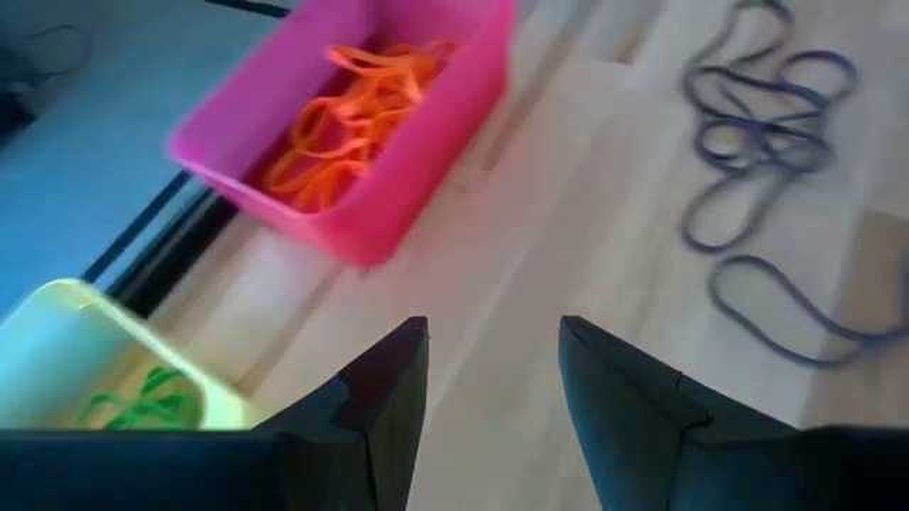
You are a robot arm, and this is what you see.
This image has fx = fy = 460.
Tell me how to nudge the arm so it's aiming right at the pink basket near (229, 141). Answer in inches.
left 5.8 / up 1.1
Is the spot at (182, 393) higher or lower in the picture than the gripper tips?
lower
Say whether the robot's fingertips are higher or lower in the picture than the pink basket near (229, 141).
lower
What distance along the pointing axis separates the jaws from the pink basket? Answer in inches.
7.3
